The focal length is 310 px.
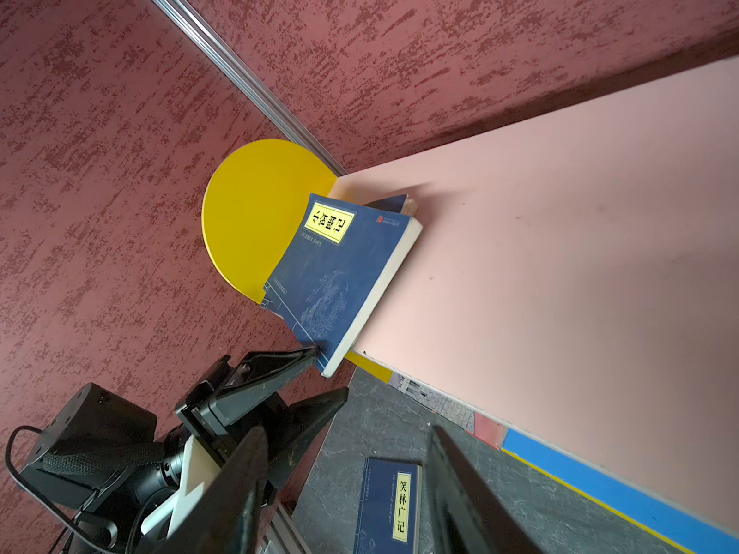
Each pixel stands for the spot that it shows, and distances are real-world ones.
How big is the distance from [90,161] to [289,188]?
1.304 feet

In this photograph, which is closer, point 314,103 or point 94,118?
point 94,118

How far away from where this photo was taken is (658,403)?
125 mm

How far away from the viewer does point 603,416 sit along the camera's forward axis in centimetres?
13.2

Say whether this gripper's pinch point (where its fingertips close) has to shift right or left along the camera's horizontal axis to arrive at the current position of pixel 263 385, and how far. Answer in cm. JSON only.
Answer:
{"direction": "left", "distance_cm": 6.8}

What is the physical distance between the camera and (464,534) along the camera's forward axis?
0.065m

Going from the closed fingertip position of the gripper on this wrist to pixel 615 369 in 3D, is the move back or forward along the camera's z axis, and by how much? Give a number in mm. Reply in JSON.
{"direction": "forward", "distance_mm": 42}

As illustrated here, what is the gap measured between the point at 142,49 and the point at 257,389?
26.09 inches

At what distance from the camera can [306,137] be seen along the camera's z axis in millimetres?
734

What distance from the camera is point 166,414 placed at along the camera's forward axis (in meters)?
0.591

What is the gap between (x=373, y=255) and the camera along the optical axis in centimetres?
25.0

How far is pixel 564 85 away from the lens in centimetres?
42.1

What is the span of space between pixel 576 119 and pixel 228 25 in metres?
0.633

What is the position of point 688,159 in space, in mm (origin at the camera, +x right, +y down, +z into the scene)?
(149, -52, 160)

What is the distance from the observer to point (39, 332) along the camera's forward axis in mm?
464

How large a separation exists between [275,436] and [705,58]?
1.787 feet

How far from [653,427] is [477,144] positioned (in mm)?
215

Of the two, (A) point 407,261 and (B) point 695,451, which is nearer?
(B) point 695,451

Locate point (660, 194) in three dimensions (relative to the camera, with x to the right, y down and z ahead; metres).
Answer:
(0.137, -0.037, 0.161)

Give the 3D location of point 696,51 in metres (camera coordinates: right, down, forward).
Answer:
(0.333, -0.217, 0.347)

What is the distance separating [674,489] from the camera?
4.42 inches

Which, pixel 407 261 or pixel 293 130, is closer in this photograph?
pixel 407 261

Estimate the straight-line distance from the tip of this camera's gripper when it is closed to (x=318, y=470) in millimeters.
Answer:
754

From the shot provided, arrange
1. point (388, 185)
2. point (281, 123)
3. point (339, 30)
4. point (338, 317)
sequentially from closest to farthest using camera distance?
1. point (338, 317)
2. point (388, 185)
3. point (339, 30)
4. point (281, 123)

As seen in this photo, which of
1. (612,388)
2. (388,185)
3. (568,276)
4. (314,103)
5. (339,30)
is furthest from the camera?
(314,103)

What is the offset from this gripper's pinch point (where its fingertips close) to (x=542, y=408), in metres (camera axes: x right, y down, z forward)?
(0.085, 0.006, 0.051)

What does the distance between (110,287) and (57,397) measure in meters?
0.187
